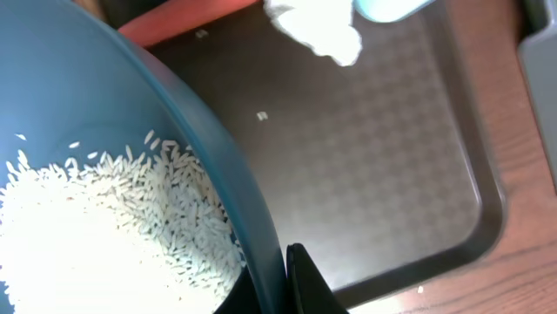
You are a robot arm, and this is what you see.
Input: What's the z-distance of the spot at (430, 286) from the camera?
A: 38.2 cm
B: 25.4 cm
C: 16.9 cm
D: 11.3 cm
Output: B
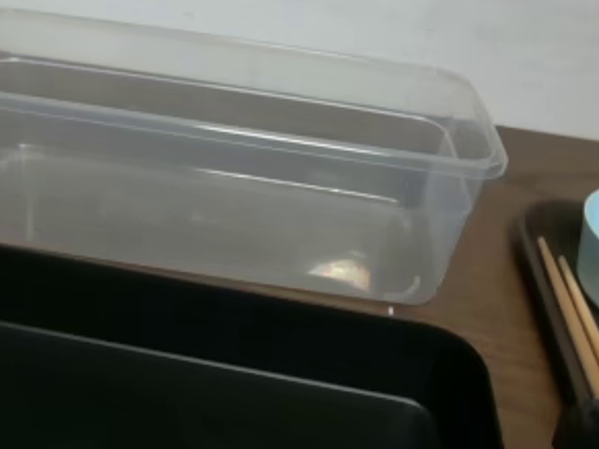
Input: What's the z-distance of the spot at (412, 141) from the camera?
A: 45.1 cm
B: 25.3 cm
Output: A
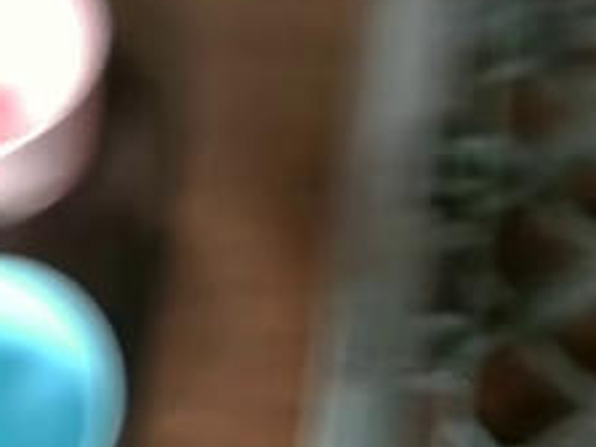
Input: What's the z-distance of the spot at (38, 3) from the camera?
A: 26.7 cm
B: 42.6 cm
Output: A
